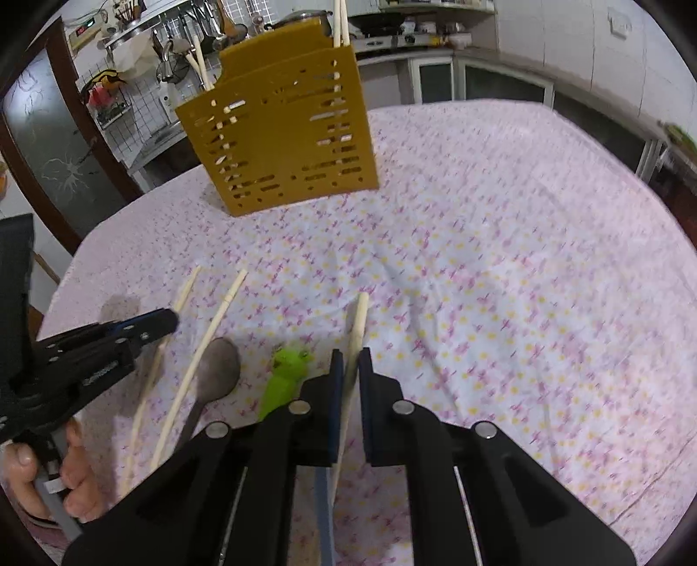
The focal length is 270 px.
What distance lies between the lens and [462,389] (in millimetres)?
120

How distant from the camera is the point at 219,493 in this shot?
0.141 ft

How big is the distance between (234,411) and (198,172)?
0.380m

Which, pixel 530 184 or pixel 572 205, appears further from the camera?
pixel 530 184

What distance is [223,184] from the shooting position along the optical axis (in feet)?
0.722

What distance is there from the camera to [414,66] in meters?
0.889

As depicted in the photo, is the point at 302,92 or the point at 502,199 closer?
the point at 302,92

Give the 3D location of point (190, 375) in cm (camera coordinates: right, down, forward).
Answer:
(-10.9, 6.1, 15.3)

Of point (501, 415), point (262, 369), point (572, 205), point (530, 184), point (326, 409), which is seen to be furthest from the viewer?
point (530, 184)

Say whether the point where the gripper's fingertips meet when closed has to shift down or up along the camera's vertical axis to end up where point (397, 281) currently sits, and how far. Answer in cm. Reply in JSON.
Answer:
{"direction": "up", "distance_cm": 3.9}

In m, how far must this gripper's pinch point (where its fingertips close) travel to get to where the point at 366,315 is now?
0.032

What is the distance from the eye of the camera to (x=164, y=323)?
0.540 ft

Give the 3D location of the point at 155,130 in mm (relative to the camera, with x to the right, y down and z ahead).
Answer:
(-989, -790, 922)

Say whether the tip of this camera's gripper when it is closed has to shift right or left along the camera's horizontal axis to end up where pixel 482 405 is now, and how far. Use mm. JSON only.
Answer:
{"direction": "right", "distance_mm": 65}

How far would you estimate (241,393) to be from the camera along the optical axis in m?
0.142

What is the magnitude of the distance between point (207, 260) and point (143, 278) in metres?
0.098

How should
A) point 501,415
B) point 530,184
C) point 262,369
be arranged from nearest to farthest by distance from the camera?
point 501,415
point 262,369
point 530,184

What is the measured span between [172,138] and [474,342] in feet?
3.146

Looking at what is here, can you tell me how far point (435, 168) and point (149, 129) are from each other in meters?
1.454

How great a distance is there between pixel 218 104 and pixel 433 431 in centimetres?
23.9

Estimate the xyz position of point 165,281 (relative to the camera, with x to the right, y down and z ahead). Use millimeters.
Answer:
(-179, -5, 216)

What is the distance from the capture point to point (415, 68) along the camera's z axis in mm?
896

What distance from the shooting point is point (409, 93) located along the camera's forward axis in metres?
1.008

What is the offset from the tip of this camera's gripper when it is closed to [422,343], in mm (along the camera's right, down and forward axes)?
(38, -5, 10)

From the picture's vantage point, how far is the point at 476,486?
0.153ft

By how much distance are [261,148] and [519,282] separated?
218mm
